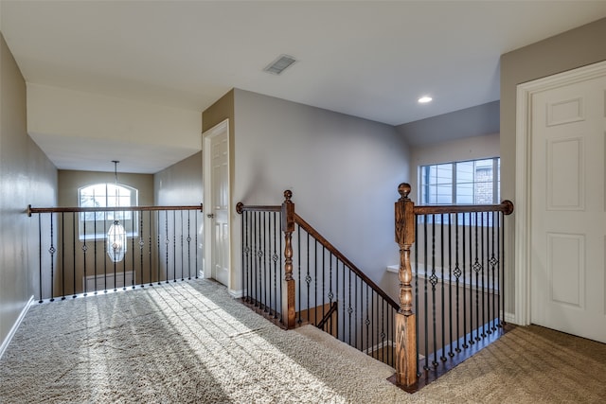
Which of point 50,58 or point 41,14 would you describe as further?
point 50,58

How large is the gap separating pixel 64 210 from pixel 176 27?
236cm

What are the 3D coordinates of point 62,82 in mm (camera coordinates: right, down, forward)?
(-2503, -1239, 3119)

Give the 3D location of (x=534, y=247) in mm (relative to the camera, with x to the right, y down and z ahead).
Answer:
(1903, 374, 2469)

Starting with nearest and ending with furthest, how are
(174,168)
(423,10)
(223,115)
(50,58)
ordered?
1. (423,10)
2. (50,58)
3. (223,115)
4. (174,168)

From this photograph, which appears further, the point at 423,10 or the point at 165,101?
the point at 165,101

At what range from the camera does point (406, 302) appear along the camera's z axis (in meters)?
1.70

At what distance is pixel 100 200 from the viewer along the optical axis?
291 inches

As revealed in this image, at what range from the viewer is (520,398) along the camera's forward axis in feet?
5.07

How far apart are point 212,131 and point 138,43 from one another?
5.07ft

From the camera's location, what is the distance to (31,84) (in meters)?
3.11

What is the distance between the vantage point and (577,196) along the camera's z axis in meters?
2.28

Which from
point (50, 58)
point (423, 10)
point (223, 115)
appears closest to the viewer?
point (423, 10)

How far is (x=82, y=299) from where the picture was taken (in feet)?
10.5

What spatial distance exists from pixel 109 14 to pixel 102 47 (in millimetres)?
538

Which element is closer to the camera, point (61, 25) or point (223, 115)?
point (61, 25)

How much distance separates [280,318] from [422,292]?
3.19 metres

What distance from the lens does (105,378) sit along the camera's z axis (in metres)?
1.78

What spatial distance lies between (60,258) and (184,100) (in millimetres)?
5056

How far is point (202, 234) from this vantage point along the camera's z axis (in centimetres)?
441

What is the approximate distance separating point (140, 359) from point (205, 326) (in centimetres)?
57

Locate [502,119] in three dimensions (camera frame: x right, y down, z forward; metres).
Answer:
(1.75, -0.72, 2.63)

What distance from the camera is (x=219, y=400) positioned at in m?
1.59
